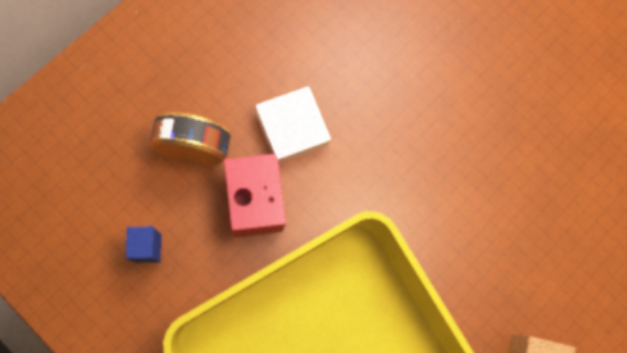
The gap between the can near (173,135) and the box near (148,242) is 8.5cm.
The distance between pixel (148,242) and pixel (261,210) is 12.0cm.
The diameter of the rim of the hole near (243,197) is 2.0cm.
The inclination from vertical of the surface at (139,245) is 90 deg.
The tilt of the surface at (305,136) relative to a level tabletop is 1 deg.
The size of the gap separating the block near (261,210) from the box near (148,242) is 8.0cm.
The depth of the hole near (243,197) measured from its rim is 3.6cm.
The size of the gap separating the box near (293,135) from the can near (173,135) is 4.2cm.
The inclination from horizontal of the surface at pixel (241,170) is 0 deg.
